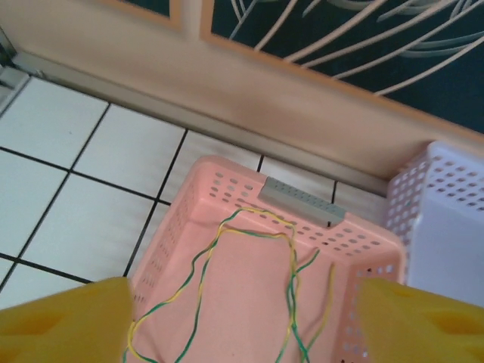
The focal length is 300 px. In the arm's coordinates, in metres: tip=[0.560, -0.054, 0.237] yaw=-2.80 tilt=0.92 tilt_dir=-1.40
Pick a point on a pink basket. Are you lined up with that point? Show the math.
Pink basket: pixel (244, 315)
Where the gripper would land, going straight down: (192, 312)
Error right in the image ≈ 0.051 m
Error up in the image ≈ -0.003 m
Image right, in the arm's axes = (cos(yaw), sin(yaw)) = (cos(-2.80), sin(-2.80)) = (-0.942, -0.335)
Image up, in the arm's axes = (-sin(yaw), cos(yaw)) = (0.335, -0.942)
Move = error right × image right + error up × image up = 0.051 × (-0.942, -0.335) + (-0.003) × (0.335, -0.942) = (-0.049, -0.014) m
Target = tip + move = (0.560, -0.054) + (-0.049, -0.014) = (0.511, -0.068) m
Distance to move = √((-0.049)² + (-0.014)²) = 0.051 m
Lined up (within 0.02 m)? 0.051 ≥ 0.02, so no
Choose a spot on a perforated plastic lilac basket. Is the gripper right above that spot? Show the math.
Perforated plastic lilac basket: pixel (435, 197)
Where the gripper would land, going straight down: (192, 312)
Error right in the image ≈ 0.304 m
Error up in the image ≈ 0.140 m
Image right, in the arm's axes = (cos(yaw), sin(yaw)) = (cos(-2.80), sin(-2.80)) = (-0.942, -0.335)
Image up, in the arm's axes = (-sin(yaw), cos(yaw)) = (0.335, -0.942)
Move = error right × image right + error up × image up = 0.304 × (-0.942, -0.335) + 0.140 × (0.335, -0.942) = (-0.239, -0.234) m
Target = tip + move = (0.560, -0.054) + (-0.239, -0.234) = (0.321, -0.288) m
Distance to move = √((-0.239)² + (-0.234)²) = 0.334 m
Lined up (within 0.02 m)? 0.334 ≥ 0.02, so no
